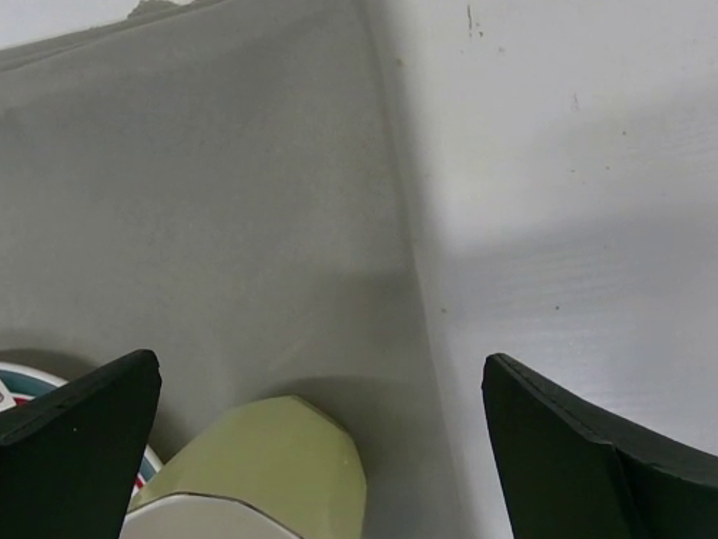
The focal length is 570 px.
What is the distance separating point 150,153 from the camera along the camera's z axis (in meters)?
0.253

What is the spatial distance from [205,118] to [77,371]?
139mm

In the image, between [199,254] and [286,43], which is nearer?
[286,43]

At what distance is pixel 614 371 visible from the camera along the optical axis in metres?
0.252

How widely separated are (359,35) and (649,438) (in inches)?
7.41

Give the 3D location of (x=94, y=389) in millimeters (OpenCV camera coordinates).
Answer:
(-54, 25, 113)

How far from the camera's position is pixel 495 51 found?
0.241 metres

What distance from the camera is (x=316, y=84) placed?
235mm

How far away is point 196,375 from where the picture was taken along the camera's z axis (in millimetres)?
266

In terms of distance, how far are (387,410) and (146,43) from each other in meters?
0.193

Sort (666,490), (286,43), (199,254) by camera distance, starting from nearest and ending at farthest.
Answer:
(666,490) → (286,43) → (199,254)

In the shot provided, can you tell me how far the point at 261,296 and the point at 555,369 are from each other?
13.6 cm

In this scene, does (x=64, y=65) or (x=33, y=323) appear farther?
(x=33, y=323)

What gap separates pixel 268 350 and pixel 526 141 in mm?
146

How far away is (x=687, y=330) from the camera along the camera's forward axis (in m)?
0.246

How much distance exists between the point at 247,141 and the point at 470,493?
191 millimetres

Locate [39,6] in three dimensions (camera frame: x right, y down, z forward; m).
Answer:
(-0.149, -0.122, 0.261)

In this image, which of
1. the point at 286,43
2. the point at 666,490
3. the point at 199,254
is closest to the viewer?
the point at 666,490

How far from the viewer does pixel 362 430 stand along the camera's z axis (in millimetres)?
258

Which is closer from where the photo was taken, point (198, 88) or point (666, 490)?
point (666, 490)

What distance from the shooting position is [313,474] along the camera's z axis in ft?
0.615

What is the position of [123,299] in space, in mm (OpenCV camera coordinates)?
(-113, 14, 265)

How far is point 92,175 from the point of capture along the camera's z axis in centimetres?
25.8
